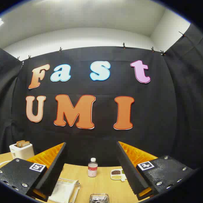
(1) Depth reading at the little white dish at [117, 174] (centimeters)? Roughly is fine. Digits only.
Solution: 45
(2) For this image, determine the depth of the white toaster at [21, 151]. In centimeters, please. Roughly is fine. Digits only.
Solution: 39
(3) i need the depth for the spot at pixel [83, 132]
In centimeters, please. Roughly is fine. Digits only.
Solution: 69
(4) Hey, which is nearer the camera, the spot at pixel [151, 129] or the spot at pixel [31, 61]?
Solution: spot at pixel [151, 129]
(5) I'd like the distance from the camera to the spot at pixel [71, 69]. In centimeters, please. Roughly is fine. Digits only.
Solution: 83
